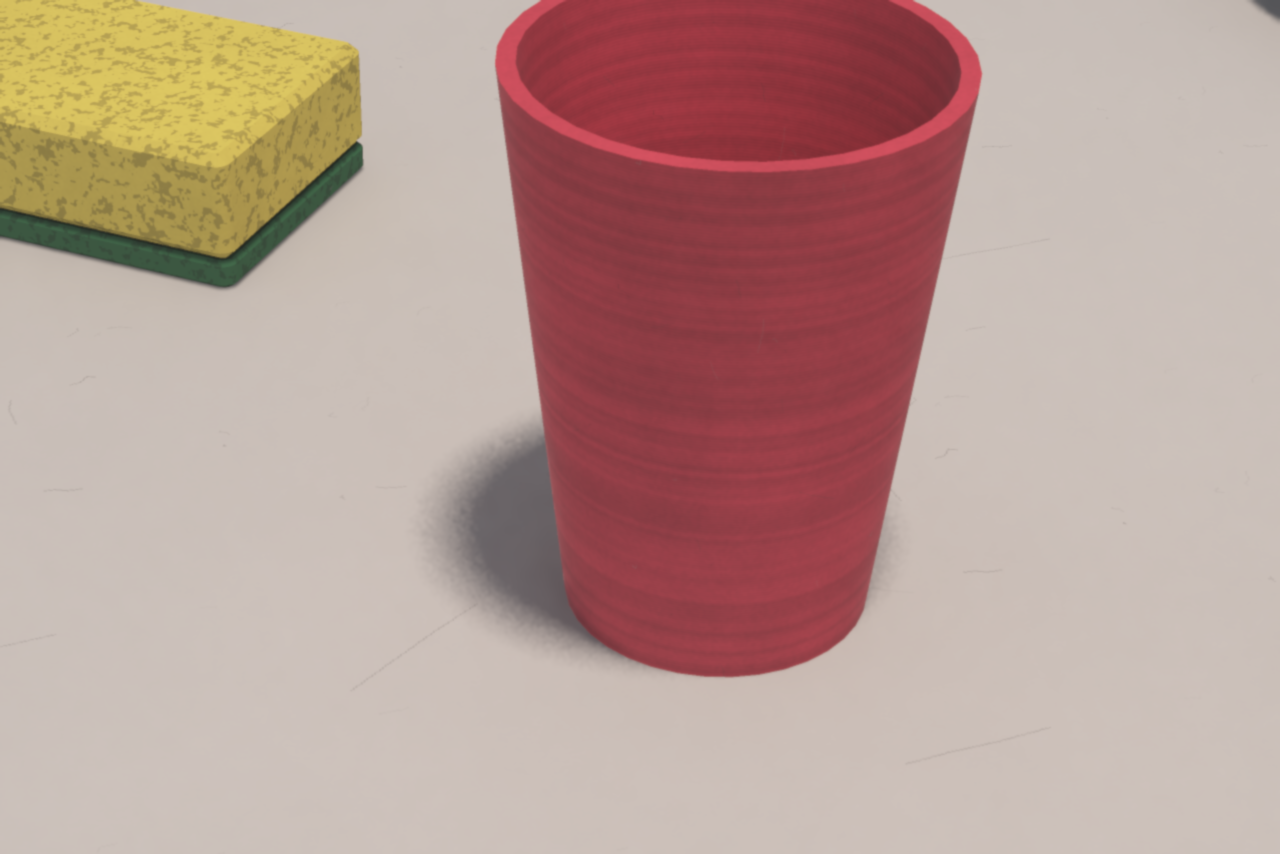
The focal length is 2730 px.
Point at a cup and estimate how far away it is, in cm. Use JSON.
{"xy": [728, 301], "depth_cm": 38.2}
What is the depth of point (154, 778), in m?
0.406
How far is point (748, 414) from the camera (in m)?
0.395
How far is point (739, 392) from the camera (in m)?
0.393
